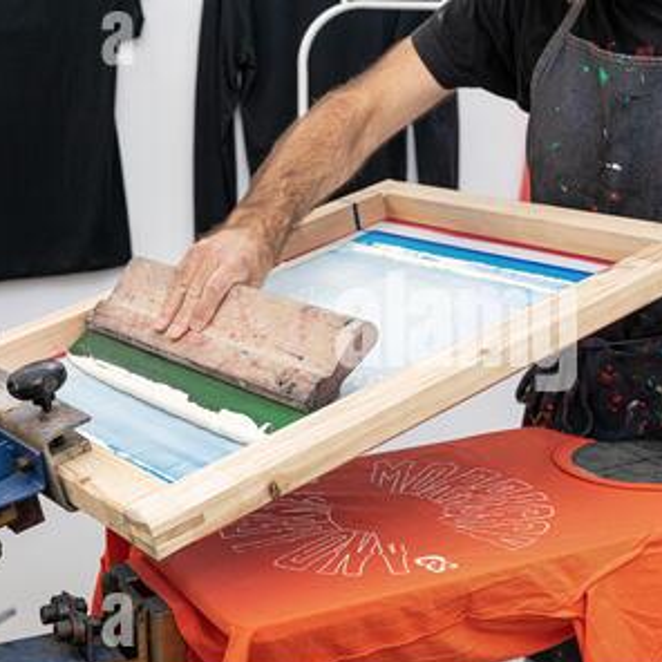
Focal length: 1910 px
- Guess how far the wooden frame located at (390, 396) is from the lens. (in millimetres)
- Approximately 2000 mm.
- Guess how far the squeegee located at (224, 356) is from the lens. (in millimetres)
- Approximately 2186 mm.
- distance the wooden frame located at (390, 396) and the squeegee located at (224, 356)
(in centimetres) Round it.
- It's about 27 cm.
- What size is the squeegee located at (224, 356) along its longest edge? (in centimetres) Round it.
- It comes to about 32 cm.
